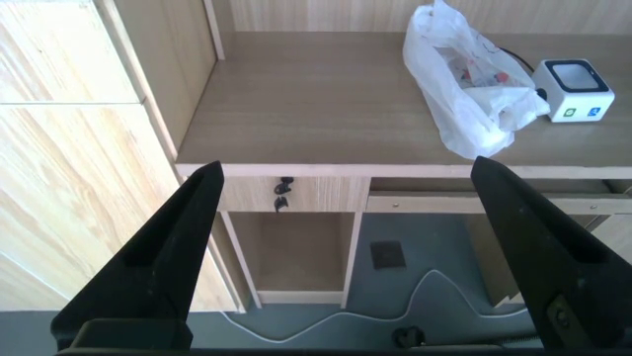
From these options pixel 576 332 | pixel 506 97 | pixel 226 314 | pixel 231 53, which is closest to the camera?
pixel 576 332

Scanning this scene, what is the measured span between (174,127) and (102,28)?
178 millimetres

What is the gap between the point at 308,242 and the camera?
42.50 inches

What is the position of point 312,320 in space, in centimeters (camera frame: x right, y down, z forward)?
(-1.3, 42.1, 104.5)

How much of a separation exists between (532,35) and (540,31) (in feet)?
0.078

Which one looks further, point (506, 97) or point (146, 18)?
point (506, 97)

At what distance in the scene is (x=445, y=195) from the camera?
0.602 meters

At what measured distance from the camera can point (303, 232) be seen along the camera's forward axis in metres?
1.101

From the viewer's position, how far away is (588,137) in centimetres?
57.4

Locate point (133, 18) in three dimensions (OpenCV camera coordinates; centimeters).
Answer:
(-22.0, -20.6, 38.3)

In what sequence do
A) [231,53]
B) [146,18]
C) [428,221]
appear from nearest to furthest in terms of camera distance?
1. [146,18]
2. [231,53]
3. [428,221]

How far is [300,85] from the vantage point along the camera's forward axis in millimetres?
655

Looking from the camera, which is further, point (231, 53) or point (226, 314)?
point (226, 314)

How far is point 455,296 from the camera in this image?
110.0cm

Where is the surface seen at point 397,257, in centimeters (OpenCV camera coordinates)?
(29.2, 24.6, 117.4)

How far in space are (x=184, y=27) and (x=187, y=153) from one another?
0.700 ft

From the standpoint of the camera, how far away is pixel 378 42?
0.772 meters

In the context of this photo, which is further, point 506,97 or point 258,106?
point 258,106

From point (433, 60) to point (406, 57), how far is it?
85mm

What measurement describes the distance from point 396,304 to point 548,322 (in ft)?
3.509

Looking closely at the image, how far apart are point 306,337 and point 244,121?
73.4 centimetres

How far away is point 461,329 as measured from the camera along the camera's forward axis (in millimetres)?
1039

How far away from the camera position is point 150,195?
0.568m
